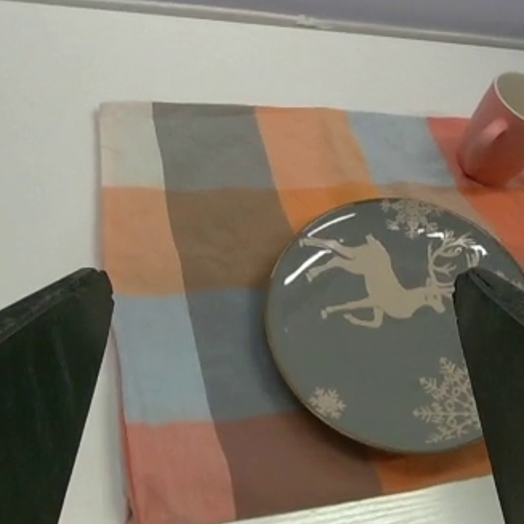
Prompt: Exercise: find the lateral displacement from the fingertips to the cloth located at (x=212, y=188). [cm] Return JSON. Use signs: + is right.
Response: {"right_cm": -7.6}

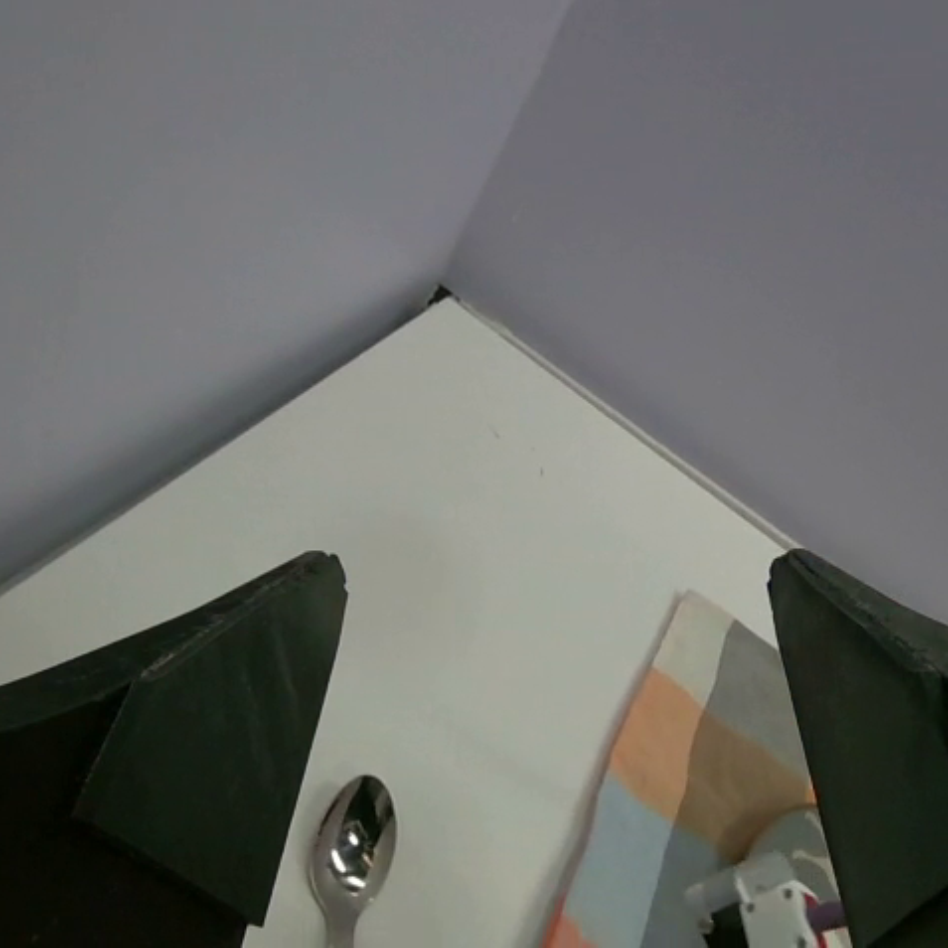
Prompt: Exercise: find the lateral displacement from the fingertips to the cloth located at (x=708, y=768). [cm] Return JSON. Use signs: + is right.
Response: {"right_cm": 9.1}

